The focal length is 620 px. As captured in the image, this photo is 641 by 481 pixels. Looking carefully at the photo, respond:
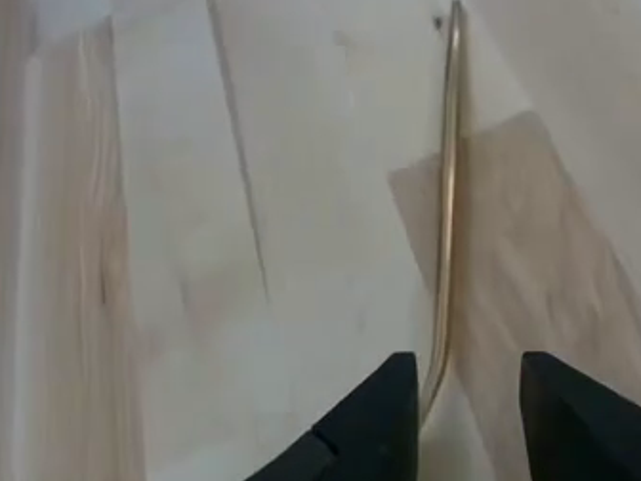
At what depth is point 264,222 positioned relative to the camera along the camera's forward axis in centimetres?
19.1

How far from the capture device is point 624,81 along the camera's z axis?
0.526 ft

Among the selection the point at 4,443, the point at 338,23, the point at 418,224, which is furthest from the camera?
the point at 338,23

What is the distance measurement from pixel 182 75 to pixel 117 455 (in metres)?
0.138

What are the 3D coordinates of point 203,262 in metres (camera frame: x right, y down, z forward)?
(-0.034, 0.007, 0.194)

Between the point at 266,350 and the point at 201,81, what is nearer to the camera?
the point at 266,350

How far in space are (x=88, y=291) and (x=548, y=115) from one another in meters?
0.151

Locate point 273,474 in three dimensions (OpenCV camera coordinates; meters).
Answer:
(-0.005, 0.024, 0.065)

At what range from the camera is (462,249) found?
15.8 centimetres

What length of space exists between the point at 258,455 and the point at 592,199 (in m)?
0.106

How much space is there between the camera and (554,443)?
0.269 ft

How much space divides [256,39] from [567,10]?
111mm

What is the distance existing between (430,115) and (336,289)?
0.060 m

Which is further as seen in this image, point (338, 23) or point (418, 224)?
point (338, 23)

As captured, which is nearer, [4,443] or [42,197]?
[4,443]

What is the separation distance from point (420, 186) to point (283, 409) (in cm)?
7.1

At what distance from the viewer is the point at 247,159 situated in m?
0.207

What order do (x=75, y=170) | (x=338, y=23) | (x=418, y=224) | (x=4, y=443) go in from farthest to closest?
(x=75, y=170)
(x=338, y=23)
(x=4, y=443)
(x=418, y=224)

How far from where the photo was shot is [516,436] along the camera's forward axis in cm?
13.0

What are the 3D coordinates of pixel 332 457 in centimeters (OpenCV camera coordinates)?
(0.1, 2.4, 6.7)

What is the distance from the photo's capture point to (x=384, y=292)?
16.2 cm

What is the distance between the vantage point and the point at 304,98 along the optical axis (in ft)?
0.686

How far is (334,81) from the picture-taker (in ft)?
0.680
